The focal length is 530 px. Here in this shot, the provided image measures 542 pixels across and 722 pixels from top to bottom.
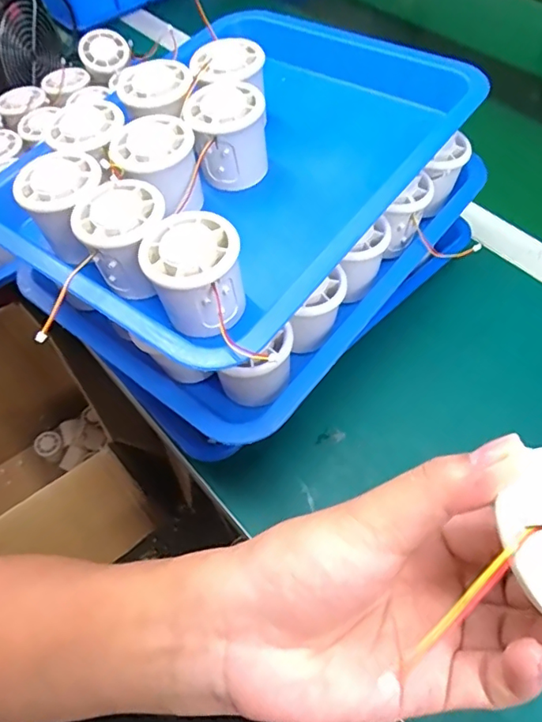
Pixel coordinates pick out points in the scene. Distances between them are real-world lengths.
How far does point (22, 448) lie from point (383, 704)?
1202mm

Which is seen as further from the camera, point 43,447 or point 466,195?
point 43,447

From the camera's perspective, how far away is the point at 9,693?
0.25 m

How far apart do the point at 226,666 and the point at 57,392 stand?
1062 millimetres

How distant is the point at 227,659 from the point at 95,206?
0.26 m

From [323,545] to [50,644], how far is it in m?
0.15

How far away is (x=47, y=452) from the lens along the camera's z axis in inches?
45.80

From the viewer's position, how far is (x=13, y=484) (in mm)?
1183

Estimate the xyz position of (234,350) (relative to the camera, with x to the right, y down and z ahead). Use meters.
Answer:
(-0.020, -0.006, 0.289)

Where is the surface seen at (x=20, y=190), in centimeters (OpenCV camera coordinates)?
(-16.3, -11.1, 34.4)

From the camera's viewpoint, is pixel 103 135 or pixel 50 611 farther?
pixel 103 135

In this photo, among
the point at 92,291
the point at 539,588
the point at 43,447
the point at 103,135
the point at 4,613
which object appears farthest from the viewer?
the point at 43,447

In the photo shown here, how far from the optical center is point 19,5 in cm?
64.5

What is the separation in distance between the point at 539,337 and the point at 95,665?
0.43m

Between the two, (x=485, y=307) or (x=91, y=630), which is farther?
(x=485, y=307)

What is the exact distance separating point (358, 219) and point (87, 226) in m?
0.17

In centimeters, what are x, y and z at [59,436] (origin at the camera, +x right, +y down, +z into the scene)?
(-47.5, 16.9, 118.5)

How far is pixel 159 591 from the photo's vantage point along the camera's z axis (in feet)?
0.72

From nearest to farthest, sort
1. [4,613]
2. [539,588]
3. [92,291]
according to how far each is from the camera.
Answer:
[539,588] → [4,613] → [92,291]

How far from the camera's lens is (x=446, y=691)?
194 mm

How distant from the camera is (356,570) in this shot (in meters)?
0.18

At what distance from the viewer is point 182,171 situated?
1.183ft

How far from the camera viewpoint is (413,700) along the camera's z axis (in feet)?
0.63
